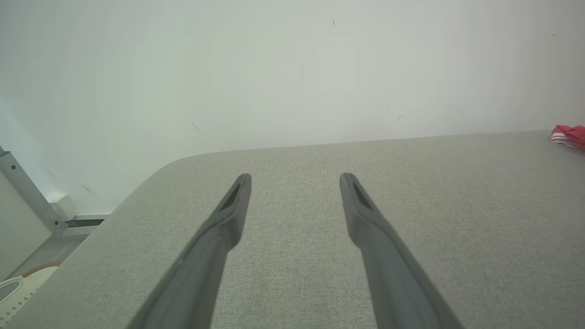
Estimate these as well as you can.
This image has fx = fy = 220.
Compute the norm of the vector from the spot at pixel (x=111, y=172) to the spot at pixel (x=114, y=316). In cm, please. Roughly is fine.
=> 68
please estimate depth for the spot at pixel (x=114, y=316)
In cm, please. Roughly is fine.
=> 20
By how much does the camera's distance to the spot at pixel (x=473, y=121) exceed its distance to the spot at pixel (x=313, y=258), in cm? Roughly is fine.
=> 39
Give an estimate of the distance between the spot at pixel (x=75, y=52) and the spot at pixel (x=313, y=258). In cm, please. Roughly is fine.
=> 80
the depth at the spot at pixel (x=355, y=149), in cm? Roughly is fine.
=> 44
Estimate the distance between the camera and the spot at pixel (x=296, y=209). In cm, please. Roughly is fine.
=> 29
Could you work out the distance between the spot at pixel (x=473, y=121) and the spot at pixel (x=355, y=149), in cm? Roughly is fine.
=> 45
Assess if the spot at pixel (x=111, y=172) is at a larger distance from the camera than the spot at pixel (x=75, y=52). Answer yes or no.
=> Yes.
